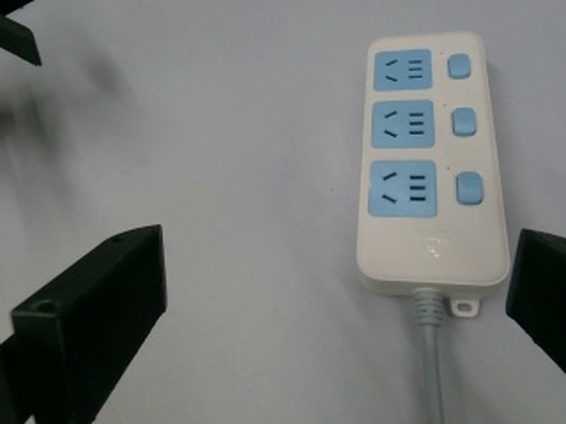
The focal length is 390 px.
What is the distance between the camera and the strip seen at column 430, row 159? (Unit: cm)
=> 20.1 cm.
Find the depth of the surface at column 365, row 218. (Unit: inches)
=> 7.7 in.
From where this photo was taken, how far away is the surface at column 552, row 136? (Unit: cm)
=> 22.2 cm.
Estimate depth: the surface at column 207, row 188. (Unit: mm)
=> 266 mm.
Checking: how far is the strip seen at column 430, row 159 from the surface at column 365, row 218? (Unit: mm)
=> 48 mm.
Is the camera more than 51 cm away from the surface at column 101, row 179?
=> No.
